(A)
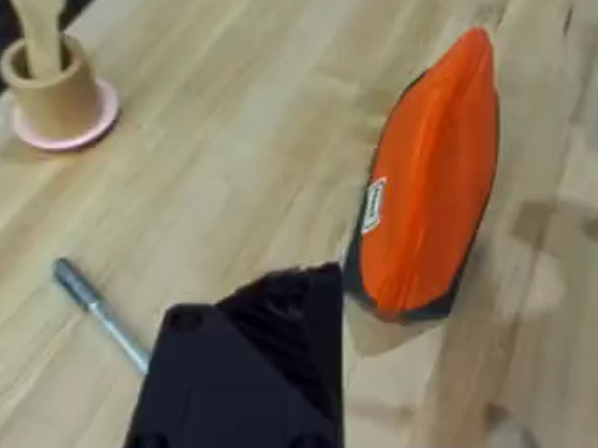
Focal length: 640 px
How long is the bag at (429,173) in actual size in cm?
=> 22.1
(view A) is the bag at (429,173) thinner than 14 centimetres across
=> yes
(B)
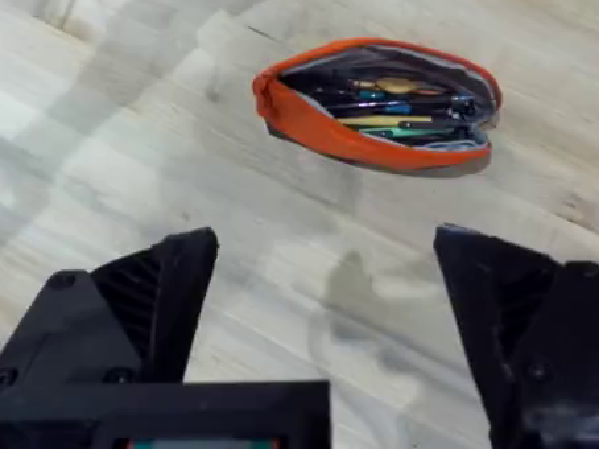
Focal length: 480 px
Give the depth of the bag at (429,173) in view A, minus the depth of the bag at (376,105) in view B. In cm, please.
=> -7.3
